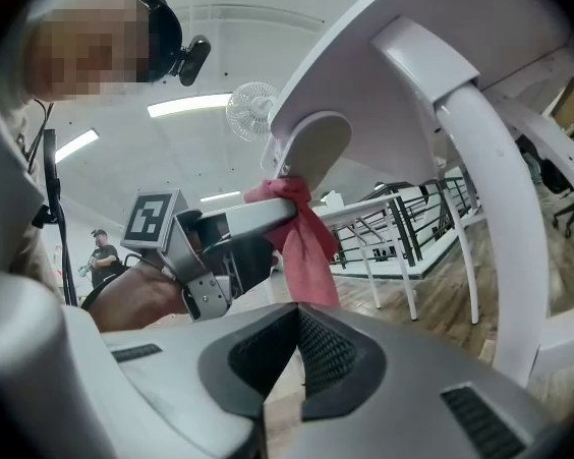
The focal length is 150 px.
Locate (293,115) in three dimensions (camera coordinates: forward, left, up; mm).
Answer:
(114, -5, 100)

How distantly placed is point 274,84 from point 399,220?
293.6 cm

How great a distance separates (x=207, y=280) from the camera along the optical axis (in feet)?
0.455

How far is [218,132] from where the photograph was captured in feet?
9.794

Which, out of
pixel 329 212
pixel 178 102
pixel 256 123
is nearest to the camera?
pixel 256 123

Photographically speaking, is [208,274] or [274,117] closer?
[274,117]

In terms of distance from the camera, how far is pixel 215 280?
0.142 meters

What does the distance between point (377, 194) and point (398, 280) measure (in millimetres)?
926

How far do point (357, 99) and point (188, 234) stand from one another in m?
0.209

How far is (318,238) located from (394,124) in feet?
0.591

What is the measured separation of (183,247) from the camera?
124 millimetres

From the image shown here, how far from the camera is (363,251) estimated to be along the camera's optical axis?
1.050 metres

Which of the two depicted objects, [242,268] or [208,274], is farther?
[242,268]

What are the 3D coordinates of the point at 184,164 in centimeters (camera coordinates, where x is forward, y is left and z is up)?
(351.8, 277.1, 171.3)

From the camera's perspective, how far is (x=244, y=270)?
0.192 metres

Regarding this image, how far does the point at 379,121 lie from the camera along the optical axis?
0.136 m

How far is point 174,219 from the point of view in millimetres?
125

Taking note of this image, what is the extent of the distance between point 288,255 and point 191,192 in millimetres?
5616

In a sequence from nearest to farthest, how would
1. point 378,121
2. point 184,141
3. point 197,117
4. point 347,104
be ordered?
point 347,104
point 378,121
point 197,117
point 184,141

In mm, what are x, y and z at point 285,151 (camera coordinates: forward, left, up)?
(142, 2, 78)

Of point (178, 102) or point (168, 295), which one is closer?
point (168, 295)

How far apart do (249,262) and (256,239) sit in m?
0.031

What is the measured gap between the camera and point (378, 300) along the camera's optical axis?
1.036 metres
